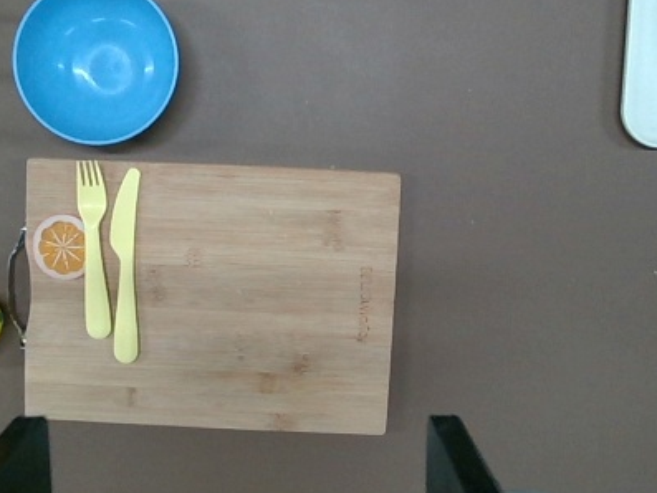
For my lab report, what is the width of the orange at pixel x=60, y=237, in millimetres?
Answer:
45 millimetres
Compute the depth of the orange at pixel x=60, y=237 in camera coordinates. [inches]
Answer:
22.2 inches
